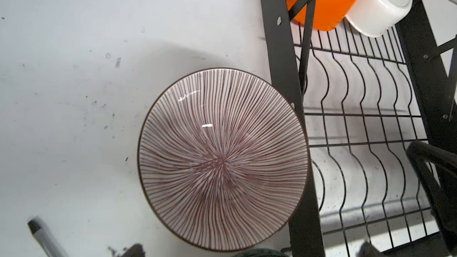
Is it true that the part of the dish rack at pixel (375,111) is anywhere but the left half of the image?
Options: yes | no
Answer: yes
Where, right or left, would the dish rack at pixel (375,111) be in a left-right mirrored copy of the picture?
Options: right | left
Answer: left
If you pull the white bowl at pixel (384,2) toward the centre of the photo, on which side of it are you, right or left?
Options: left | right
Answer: left
